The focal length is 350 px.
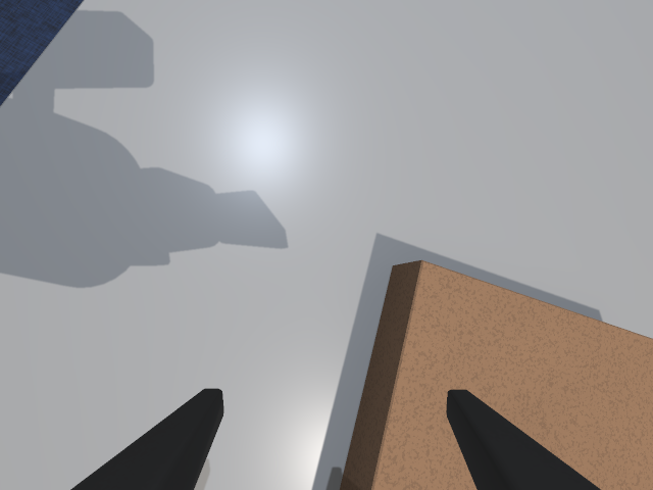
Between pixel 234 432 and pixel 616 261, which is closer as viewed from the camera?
pixel 234 432

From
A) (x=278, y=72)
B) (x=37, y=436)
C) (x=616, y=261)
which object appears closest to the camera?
(x=37, y=436)

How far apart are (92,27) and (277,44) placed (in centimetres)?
9.8

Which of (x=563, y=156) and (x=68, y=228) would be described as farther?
(x=563, y=156)

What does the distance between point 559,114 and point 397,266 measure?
0.604ft

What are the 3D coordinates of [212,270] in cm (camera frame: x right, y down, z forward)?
(-6.0, 1.3, 18.2)

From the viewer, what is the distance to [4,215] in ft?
0.532

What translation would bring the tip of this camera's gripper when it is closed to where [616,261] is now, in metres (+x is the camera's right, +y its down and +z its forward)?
(0.211, -0.030, 0.161)

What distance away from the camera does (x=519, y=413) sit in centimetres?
17.6

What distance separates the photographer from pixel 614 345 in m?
0.197

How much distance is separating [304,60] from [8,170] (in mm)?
166

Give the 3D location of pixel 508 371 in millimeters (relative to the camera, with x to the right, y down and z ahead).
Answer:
(94, 65, 177)

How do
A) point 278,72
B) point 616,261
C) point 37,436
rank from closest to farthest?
point 37,436 < point 278,72 < point 616,261

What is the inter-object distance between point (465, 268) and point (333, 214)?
9.3 centimetres

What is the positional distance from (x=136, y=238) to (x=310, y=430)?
0.442 ft

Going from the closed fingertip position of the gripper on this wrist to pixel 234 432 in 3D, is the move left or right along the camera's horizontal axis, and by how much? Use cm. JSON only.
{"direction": "left", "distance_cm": 4.9}

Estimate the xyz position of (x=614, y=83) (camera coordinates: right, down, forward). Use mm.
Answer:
(234, -131, 280)

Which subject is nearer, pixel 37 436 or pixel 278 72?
pixel 37 436

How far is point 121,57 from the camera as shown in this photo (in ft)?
0.609

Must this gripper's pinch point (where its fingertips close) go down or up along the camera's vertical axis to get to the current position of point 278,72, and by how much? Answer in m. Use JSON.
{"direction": "up", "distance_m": 0.145}

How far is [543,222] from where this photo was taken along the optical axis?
242 millimetres

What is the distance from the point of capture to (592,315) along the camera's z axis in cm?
24.1

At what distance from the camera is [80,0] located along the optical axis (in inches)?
39.26

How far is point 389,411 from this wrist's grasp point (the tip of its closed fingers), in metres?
0.080

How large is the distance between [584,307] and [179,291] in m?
0.263

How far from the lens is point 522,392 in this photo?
0.583 feet

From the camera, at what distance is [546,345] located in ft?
0.608
